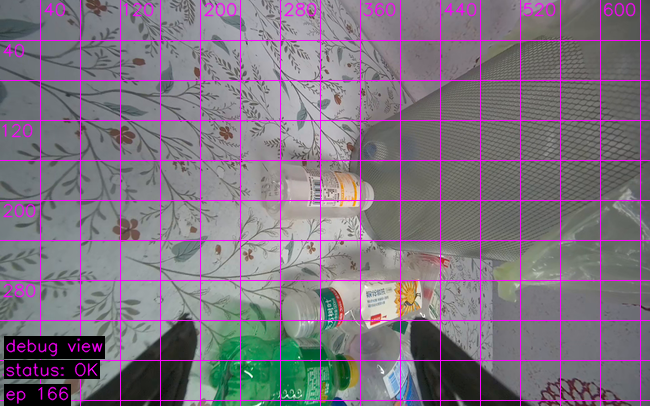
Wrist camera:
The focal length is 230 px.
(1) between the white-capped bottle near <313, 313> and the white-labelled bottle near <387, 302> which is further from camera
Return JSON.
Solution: {"value": "white-labelled bottle"}
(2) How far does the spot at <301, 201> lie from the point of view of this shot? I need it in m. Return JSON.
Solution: {"value_m": 0.232}
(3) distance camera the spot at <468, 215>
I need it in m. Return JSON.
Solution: {"value_m": 0.248}
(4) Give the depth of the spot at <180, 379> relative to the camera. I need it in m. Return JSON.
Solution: {"value_m": 0.082}
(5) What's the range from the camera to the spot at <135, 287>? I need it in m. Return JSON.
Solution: {"value_m": 0.188}
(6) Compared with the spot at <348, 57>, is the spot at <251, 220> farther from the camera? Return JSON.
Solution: {"value": false}
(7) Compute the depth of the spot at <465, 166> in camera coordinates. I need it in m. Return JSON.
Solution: {"value_m": 0.240}
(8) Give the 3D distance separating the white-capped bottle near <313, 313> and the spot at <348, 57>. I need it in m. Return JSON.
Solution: {"value_m": 0.389}
